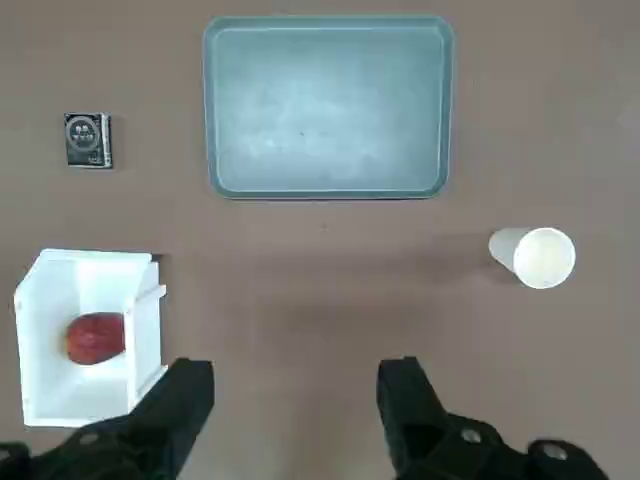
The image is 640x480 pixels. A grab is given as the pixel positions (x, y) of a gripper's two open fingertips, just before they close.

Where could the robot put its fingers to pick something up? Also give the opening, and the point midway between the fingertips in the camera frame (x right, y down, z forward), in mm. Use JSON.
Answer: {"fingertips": [[88, 110], [102, 172]], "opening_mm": 89, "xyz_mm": [-332, -149, 561]}

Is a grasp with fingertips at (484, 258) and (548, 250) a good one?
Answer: No

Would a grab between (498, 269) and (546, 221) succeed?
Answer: Yes

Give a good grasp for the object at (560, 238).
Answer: [[518, 285], [546, 222]]

